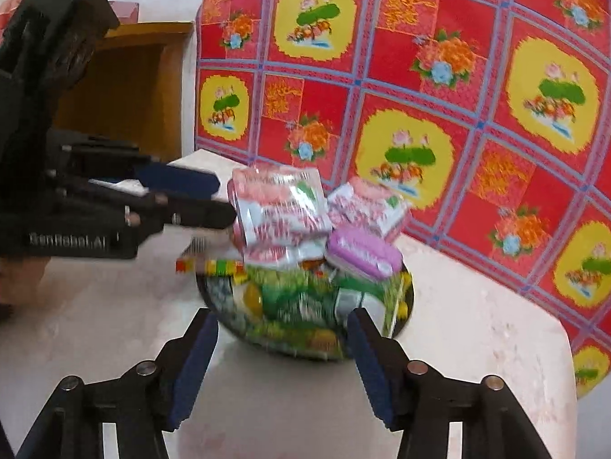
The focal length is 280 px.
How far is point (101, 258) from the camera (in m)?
0.092
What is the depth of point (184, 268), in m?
0.186
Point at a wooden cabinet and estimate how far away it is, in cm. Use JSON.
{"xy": [124, 86], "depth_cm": 47.9}
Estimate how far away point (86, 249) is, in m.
0.087
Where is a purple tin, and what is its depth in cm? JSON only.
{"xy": [363, 252], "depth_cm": 19.5}
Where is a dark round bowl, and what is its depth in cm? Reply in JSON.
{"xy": [408, 294], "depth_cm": 20.2}
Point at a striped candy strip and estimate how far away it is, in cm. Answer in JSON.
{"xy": [210, 266], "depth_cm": 19.2}
